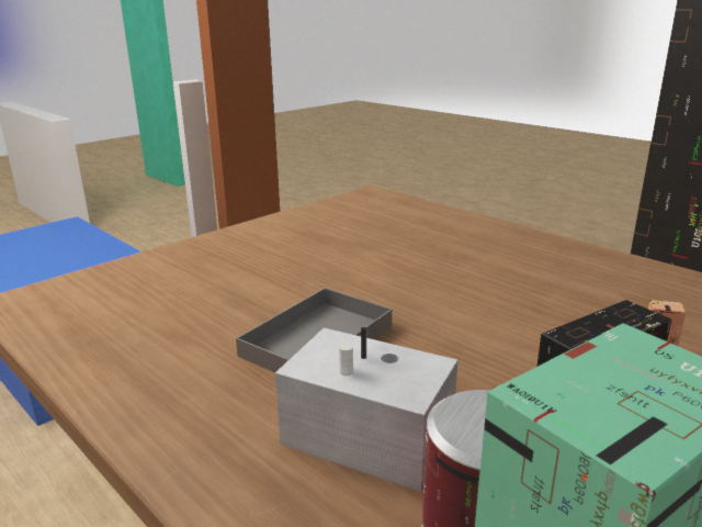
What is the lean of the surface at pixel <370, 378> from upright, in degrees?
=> about 90°
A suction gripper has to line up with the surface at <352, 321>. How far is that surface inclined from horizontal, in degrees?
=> about 0°
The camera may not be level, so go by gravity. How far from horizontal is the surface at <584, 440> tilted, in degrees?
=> about 1°
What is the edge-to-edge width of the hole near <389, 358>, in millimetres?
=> about 15 millimetres
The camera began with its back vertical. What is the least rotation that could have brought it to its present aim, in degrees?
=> about 23°
